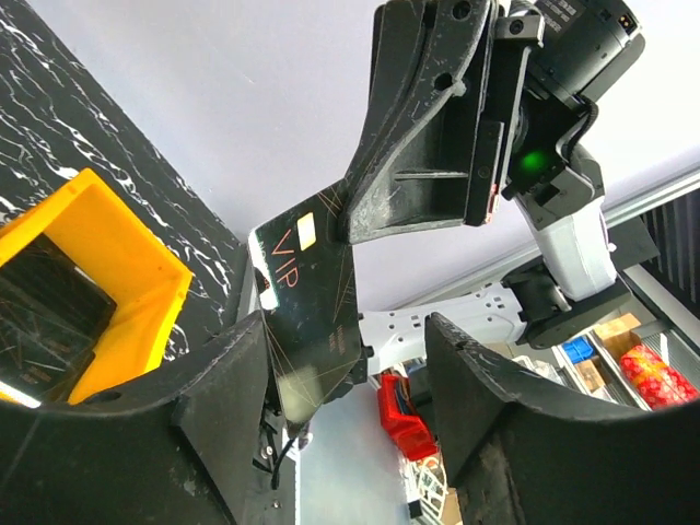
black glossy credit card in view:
True
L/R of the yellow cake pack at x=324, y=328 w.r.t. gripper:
Yellow cake pack not found
